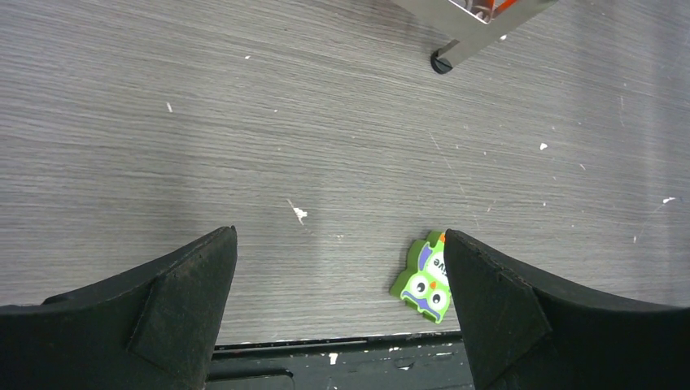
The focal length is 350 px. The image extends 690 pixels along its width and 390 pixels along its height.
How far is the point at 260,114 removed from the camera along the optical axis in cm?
27.1

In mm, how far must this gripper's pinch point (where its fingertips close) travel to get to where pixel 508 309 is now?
75

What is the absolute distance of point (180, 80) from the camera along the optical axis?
9.90 inches

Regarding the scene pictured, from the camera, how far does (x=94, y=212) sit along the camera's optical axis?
0.751 feet

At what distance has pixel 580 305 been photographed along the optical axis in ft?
0.220

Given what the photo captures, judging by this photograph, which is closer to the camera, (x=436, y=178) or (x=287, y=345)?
(x=287, y=345)

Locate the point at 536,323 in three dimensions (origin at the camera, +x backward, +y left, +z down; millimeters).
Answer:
(-78, -43, 28)

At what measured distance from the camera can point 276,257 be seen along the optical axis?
27.1cm

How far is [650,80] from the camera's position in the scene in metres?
0.456

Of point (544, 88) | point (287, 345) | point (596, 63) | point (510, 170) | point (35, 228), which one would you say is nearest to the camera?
point (35, 228)

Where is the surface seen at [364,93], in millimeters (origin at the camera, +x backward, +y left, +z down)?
(-304, -18, -90)

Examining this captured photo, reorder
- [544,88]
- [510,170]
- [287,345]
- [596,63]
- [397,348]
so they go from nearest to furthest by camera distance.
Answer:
[287,345] < [397,348] < [510,170] < [544,88] < [596,63]

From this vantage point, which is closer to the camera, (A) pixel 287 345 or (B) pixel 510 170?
(A) pixel 287 345

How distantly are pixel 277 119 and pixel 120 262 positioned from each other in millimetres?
148

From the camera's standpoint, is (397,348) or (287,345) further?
(397,348)

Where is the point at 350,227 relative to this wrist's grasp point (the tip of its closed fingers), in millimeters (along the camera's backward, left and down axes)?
(-144, -7, 8)

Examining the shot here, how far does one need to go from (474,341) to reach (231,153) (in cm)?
21.1

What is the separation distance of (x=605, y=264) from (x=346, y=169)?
0.341 m

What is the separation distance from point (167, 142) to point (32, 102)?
80 mm

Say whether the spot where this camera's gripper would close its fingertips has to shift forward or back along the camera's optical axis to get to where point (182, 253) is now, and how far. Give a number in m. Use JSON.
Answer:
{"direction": "back", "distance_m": 0.039}

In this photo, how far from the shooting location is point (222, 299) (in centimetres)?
13.3

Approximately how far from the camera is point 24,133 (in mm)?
217

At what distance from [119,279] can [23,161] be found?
19.6 cm

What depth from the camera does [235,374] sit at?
0.255m

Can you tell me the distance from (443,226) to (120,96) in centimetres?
27.8

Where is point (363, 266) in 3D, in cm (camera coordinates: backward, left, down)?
(-29.7, -1.6, 5.8)

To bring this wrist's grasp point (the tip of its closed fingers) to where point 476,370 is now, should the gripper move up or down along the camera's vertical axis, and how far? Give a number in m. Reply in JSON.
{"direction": "down", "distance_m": 0.039}
